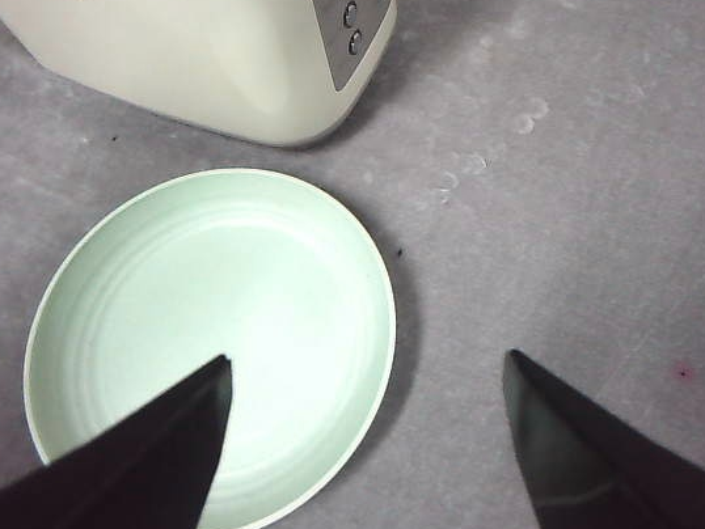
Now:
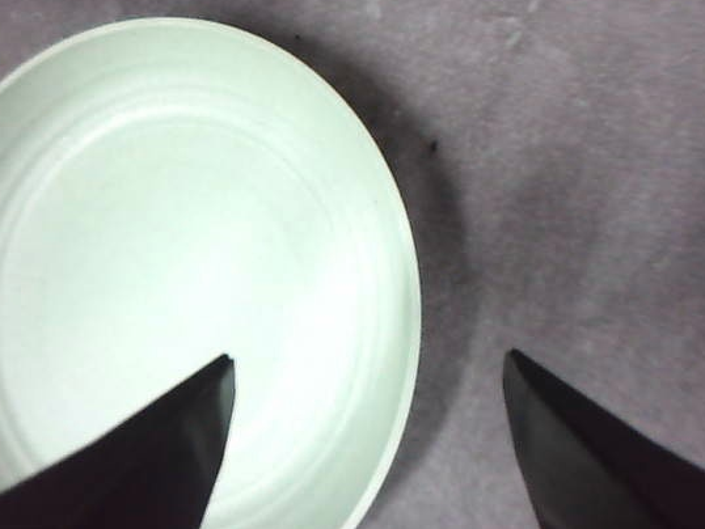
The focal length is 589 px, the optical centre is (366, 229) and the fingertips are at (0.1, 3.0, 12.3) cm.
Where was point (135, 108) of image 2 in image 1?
[216, 219]
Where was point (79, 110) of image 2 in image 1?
[179, 219]
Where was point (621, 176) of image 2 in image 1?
[501, 272]
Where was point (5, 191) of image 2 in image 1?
[118, 265]
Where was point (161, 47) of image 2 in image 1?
[242, 185]
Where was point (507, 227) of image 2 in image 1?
[441, 297]
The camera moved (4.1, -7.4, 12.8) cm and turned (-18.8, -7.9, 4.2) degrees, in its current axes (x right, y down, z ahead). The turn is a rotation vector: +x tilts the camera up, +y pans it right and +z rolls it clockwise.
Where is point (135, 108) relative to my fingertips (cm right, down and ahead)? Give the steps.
Same point in image 1: (216, 219)
Lens distortion: small
Corrected for the turn = (216, 219) rotated by (18.8, 7.9, -4.2) degrees = (287, 29)
Shift in x = 287 - 135 = 152 px
Pixels from centre = 287 - 366 = -79 px
Depth = (focal length × move right - pixels from centre × move ahead) / shift = (589 × 4.1 - (-79) × 12.8) / 152 = (2414.9 - (-1011.2)) / 152 = 3426.1 / 152 = 22.5 cm
Right of the camera = (x - centre x) × depth / focal length = (135 - 366) × 22.5 / 589 = -8.8 cm
Down from the camera = (y - centre y) × depth / focal length = (108 - 229) × 22.5 / 589 = -4.6 cm
From the fingertips = (right, down, depth) - fingertips = (-8.8, -4.6, 22.5) - (0.1, 3.0, 12.3) = (-8.9, -7.6, 10.2) cm
Between the fingers? no
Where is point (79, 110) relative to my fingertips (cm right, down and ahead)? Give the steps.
Same point in image 1: (179, 219)
Lens distortion: small
Corrected for the turn = (179, 219) rotated by (18.8, 7.9, -4.2) degrees = (250, 33)
Shift in x = 250 - 79 = 171 px
Pixels from centre = 250 - 366 = -116 px
Depth = (focal length × move right - pixels from centre × move ahead) / shift = (589 × 4.1 - (-116) × 12.8) / 171 = (2414.9 - (-1484.8)) / 171 = 3899.7 / 171 = 22.8 cm
Right of the camera = (x - centre x) × depth / focal length = (79 - 366) × 22.8 / 589 = -11.1 cm
Down from the camera = (y - centre y) × depth / focal length = (110 - 229) × 22.8 / 589 = -4.6 cm
From the fingertips = (right, down, depth) - fingertips = (-11.1, -4.6, 22.8) - (0.1, 3.0, 12.3) = (-11.2, -7.6, 10.5) cm
Between the fingers? no
